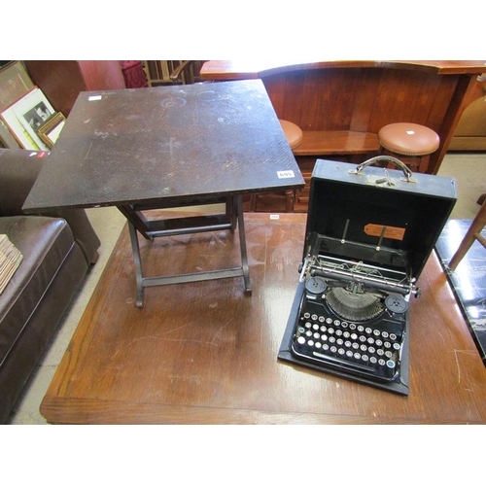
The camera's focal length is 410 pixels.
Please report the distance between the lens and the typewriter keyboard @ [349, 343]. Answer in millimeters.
approx. 883 mm
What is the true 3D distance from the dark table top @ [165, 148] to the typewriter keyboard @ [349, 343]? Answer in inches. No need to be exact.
approx. 24 in
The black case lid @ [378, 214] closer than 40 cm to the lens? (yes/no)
no
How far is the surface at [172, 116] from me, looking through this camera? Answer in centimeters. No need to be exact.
approx. 109 cm
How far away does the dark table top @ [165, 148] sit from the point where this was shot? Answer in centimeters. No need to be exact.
approx. 97 cm
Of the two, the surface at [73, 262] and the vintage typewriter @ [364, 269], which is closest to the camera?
the vintage typewriter @ [364, 269]
